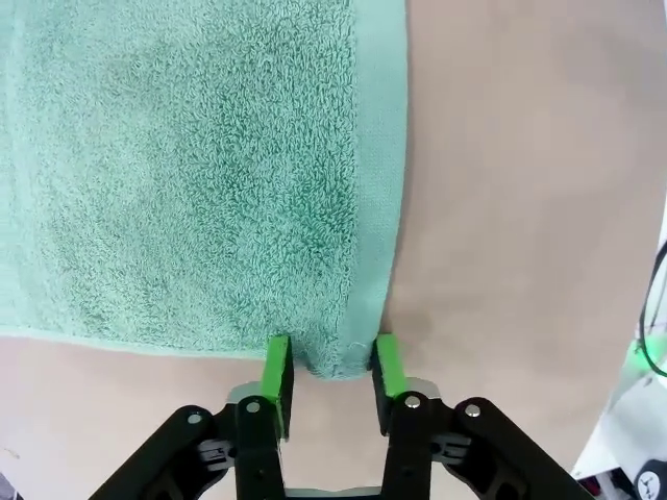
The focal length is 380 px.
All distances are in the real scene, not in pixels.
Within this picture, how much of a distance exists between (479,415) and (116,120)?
0.162m

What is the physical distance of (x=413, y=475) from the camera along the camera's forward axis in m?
0.078

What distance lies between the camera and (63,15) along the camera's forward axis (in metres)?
0.106

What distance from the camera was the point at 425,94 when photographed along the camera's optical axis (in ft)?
0.378

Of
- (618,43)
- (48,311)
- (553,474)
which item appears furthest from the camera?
(48,311)

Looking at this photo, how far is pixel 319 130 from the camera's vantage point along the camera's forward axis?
0.404 ft

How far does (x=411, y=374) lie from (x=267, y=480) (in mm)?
95

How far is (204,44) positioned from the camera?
0.369 feet

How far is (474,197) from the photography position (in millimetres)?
127

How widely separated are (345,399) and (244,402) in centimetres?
7.2

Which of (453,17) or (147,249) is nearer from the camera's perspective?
(453,17)

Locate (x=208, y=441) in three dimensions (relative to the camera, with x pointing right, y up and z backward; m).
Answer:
(-0.034, -0.051, -0.093)

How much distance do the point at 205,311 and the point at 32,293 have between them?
110 mm

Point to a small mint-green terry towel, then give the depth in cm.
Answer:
(210, 156), 12.8 cm

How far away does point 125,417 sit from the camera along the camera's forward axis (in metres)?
0.188

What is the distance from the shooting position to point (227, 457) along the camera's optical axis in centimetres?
9.6

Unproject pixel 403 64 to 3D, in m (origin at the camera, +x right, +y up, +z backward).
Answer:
(0.024, 0.063, -0.111)

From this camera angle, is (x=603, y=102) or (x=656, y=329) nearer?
(x=603, y=102)
